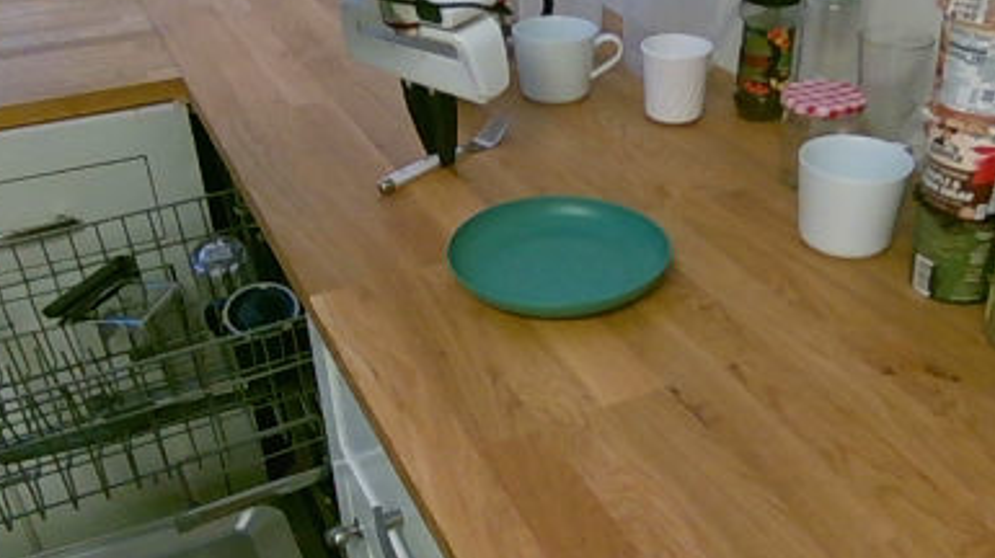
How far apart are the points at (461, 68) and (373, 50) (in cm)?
13.0
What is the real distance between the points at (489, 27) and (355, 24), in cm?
17.1
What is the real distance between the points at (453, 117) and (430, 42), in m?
0.09
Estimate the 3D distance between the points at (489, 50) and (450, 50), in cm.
4.0
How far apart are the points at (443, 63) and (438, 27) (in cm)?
4.5
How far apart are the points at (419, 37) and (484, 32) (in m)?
0.08
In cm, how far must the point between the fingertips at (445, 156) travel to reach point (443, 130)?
4.9
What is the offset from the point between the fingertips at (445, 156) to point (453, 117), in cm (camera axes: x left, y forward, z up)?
-1.4, -4.4, 3.3
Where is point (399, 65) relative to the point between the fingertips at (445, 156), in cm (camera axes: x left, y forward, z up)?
3.7, -6.9, 8.0
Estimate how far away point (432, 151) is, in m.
1.06
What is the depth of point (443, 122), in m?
1.01
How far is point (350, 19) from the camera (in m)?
1.01
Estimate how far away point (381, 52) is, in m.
1.01
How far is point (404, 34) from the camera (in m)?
0.97
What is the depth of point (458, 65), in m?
0.94
